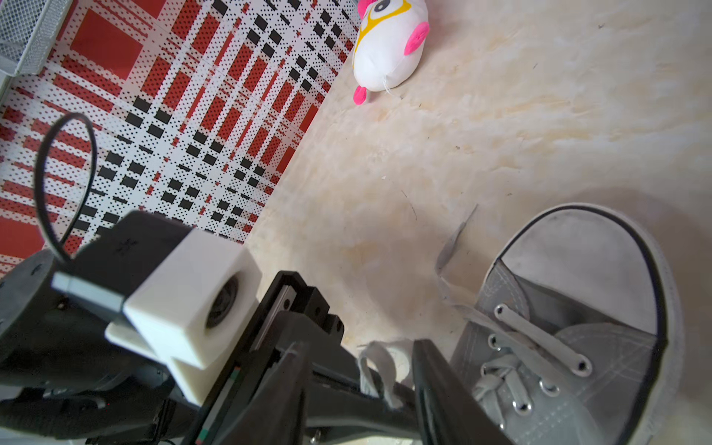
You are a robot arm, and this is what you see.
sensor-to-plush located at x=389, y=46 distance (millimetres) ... 322
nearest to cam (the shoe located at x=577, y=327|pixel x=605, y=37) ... shoe located at x=577, y=327
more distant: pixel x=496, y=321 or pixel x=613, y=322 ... pixel x=496, y=321
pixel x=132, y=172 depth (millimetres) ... 491
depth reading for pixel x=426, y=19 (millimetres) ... 318
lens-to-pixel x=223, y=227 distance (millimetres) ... 619
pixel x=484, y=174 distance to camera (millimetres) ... 233
